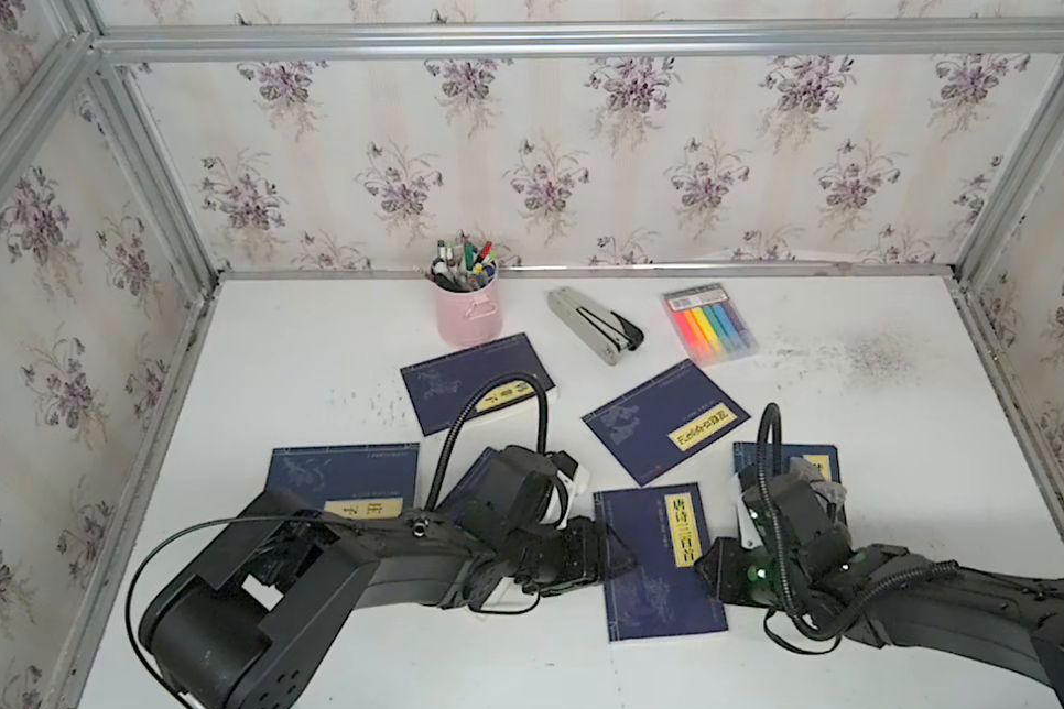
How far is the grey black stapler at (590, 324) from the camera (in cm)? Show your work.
Physical span ≈ 15.5 cm
Endpoints: (546, 299), (635, 349)
Apparent span = sqrt((635 - 546)^2 + (349 - 299)^2) = 102 px
Focal length ≈ 800 px
Depth = focal length * physical span / apparent span = 800 * 15.5 / 102 = 121.6 cm
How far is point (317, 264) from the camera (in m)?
1.26
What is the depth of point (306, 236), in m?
1.23
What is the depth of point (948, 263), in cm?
128.2
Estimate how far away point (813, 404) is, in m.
1.10
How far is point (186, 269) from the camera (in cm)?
122.1
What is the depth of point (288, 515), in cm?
52.0
